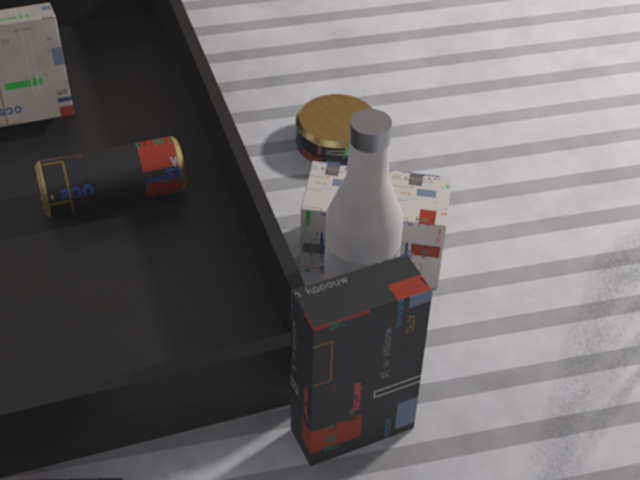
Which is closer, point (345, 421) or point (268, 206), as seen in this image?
point (345, 421)

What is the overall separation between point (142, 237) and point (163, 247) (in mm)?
24

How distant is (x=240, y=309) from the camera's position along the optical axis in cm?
96.0

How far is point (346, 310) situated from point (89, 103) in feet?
1.729

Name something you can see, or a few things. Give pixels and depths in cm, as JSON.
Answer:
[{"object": "box", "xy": [357, 357], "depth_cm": 77.8}]

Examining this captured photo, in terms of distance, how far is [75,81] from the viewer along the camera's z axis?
3.902 feet

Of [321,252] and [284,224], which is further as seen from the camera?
[284,224]

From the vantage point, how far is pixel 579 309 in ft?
3.191

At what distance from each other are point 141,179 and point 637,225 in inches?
18.61

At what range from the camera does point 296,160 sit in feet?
3.636

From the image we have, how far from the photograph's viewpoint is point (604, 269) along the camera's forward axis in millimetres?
1008

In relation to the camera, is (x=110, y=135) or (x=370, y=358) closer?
(x=370, y=358)

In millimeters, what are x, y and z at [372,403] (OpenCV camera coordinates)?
(40, 123, 827)

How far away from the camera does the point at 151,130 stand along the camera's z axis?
3.716ft

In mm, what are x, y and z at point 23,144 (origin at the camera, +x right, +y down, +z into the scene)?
(-300, -97, 1113)

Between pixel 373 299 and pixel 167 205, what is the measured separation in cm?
35.7

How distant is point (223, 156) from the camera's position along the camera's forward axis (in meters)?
1.056

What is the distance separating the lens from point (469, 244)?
3.373 feet
